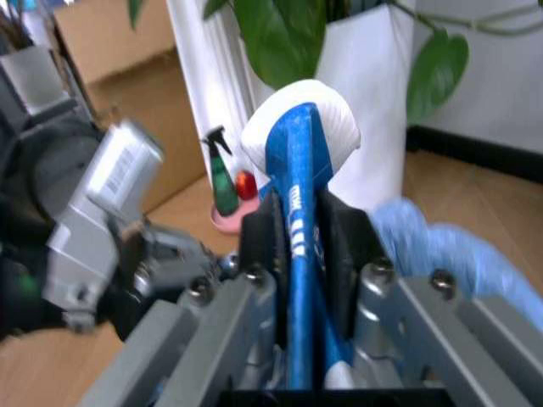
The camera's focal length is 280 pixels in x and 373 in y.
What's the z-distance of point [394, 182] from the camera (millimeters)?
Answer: 635 millimeters.
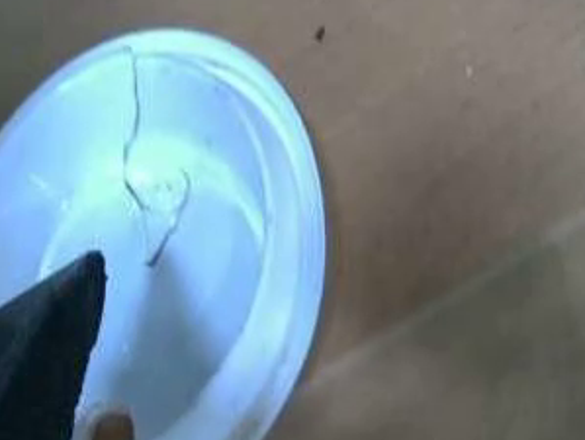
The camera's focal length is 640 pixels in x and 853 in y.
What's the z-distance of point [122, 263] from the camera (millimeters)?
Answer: 159 millimeters.
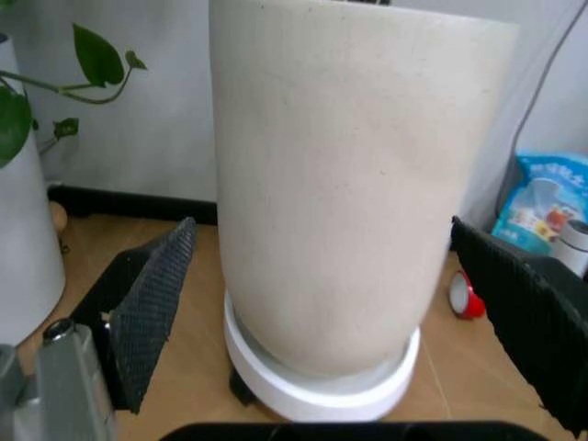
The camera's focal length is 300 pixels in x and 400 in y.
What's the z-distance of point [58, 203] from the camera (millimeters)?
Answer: 926 millimeters.
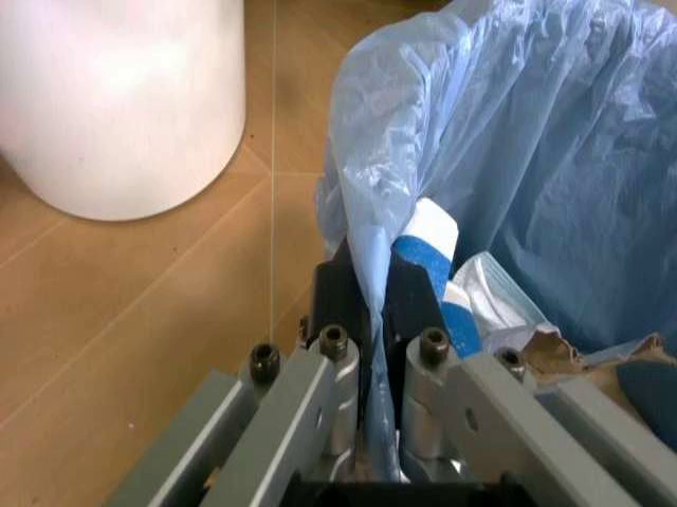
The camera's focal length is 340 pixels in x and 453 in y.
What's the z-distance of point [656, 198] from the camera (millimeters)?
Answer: 180 millimeters.
